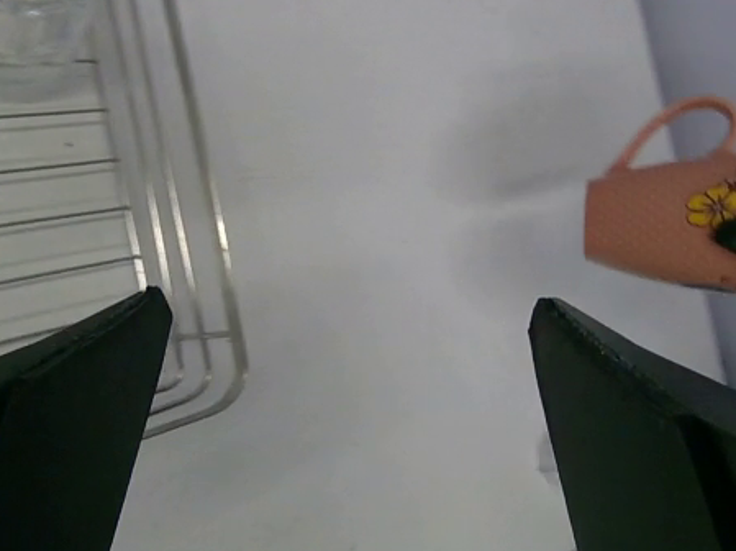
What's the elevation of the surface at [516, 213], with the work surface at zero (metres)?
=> 0.000
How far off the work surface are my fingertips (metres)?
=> 0.285
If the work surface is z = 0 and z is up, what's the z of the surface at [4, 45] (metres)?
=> 0.070
